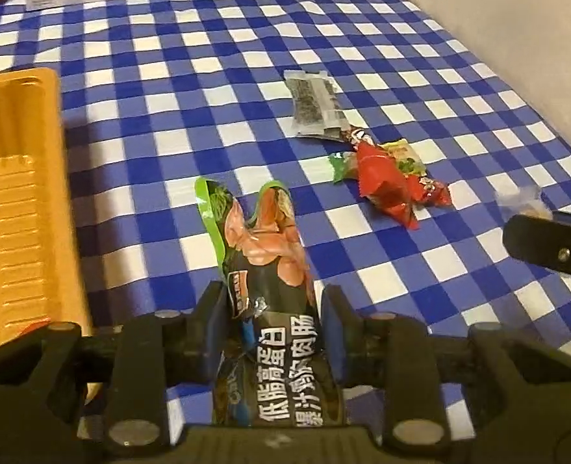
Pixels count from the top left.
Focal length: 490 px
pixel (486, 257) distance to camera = 13.9 in
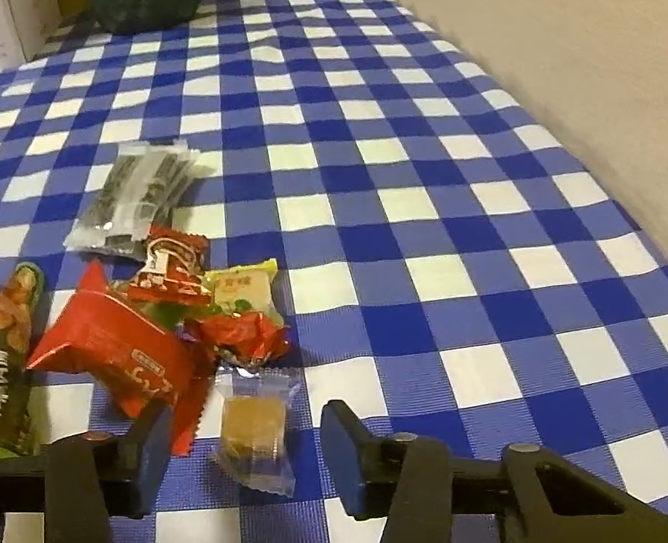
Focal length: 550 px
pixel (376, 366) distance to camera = 8.4 in
